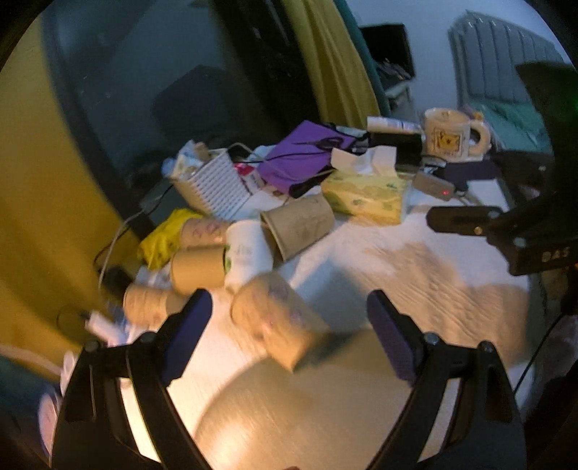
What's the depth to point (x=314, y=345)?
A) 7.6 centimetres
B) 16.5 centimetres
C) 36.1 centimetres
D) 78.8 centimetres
B
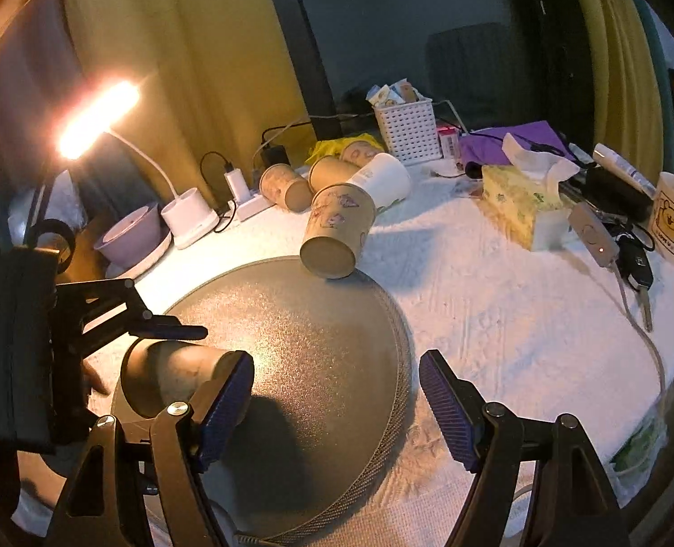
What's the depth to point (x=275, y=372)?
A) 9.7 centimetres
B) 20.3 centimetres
B
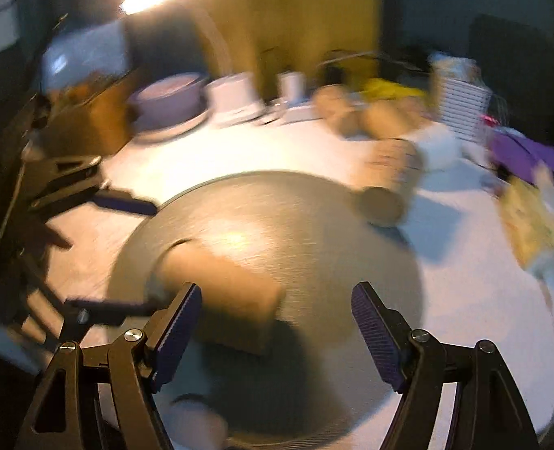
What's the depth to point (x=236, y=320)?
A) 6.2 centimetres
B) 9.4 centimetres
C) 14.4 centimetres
C
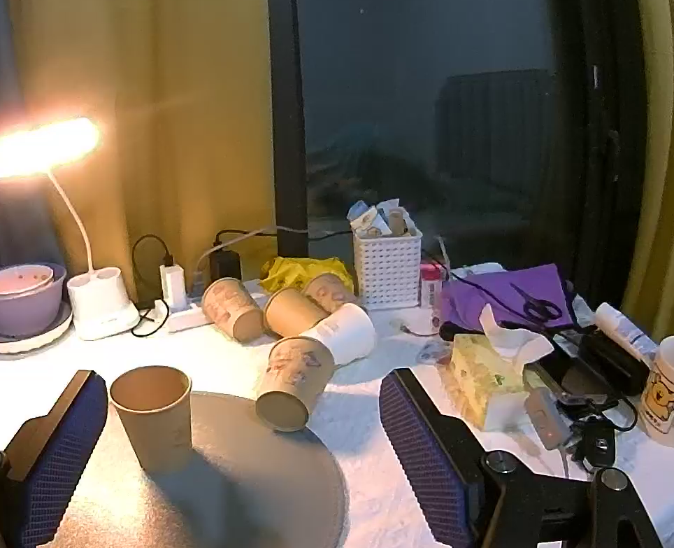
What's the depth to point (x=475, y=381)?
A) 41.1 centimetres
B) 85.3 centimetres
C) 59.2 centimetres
A
